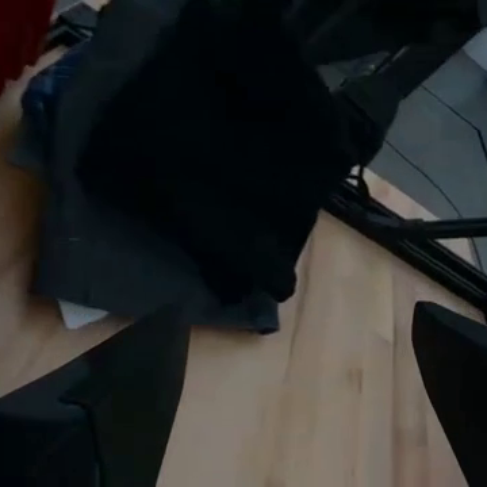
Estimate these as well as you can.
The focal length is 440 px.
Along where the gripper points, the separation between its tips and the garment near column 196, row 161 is 243 millimetres.
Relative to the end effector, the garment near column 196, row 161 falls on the left.
